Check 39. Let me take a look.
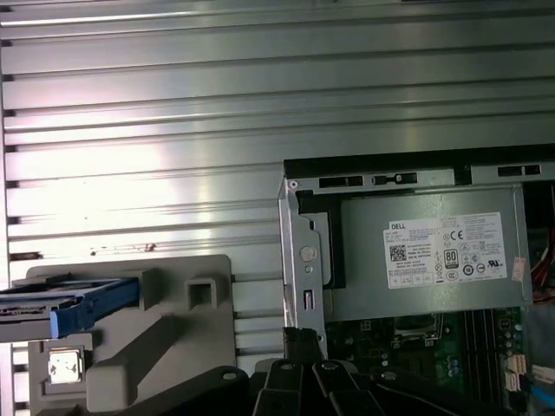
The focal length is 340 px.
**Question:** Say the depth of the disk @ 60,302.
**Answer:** 223 mm

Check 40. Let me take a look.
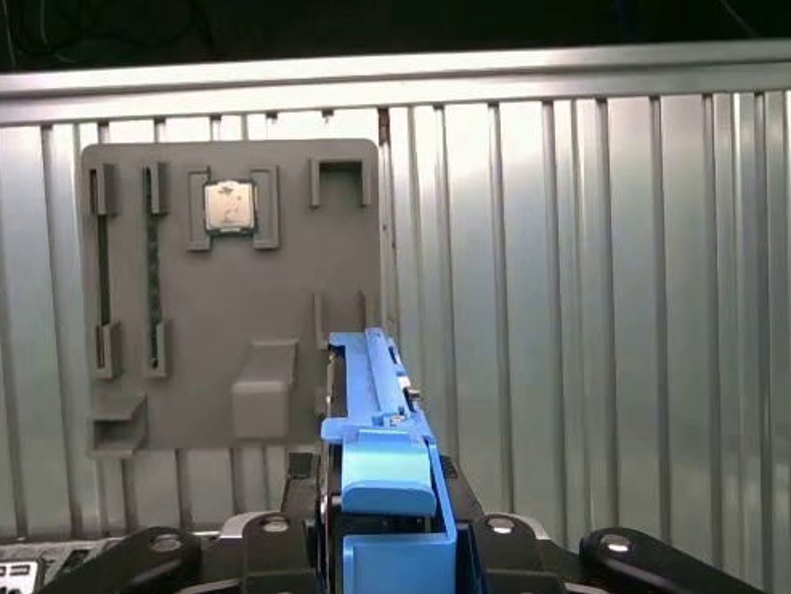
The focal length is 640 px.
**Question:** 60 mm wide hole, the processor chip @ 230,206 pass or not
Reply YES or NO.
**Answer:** YES

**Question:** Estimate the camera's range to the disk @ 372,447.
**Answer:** 134 mm

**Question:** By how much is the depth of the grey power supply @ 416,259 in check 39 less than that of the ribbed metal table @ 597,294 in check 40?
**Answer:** 249 mm

